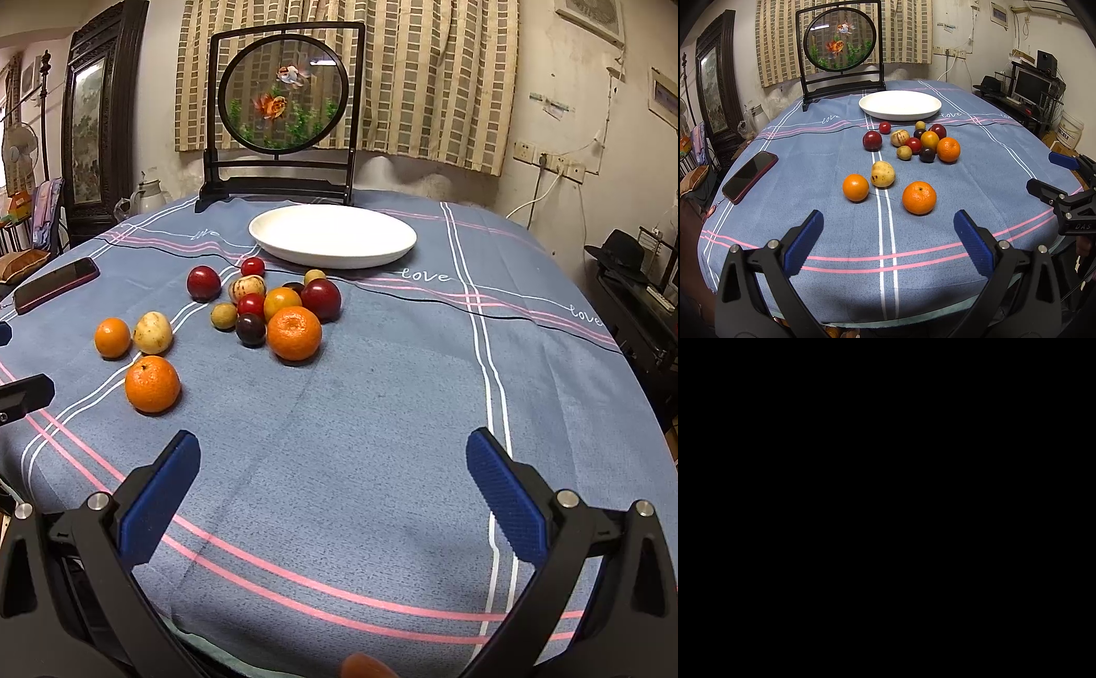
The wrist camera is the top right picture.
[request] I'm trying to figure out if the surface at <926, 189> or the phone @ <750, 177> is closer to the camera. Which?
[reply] surface at <926, 189>
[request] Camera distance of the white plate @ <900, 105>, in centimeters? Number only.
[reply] 50.7
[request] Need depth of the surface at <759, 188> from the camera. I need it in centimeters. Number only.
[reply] 23.4
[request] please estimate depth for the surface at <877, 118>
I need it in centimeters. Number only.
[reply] 42.9
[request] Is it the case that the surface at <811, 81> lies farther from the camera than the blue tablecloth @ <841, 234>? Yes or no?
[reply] Yes
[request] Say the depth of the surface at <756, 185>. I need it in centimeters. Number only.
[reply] 23.9
